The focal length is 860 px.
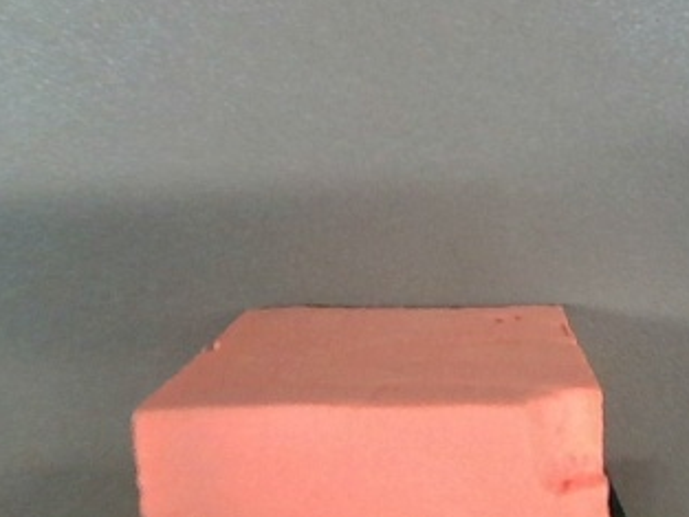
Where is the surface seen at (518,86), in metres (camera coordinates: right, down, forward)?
(0.033, -0.033, 0.159)

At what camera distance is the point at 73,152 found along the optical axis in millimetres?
176

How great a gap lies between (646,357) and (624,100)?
0.168 feet

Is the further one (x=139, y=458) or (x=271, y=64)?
(x=271, y=64)

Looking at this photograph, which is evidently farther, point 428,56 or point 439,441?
point 428,56

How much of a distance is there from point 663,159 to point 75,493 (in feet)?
0.452

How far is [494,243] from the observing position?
16.6cm

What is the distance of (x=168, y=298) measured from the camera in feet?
0.586

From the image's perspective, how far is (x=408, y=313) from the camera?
6.46 inches

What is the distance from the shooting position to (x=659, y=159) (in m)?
0.158

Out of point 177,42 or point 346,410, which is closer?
point 346,410

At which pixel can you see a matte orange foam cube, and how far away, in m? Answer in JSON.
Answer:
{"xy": [375, 454], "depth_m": 0.110}

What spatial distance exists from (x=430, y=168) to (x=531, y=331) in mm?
39

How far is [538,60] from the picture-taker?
0.158 m

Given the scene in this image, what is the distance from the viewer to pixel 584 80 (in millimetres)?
157

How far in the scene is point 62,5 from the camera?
0.171 m

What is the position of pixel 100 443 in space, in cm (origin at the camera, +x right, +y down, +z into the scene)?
(-4.9, 3.7, 18.7)

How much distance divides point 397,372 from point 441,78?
64 millimetres
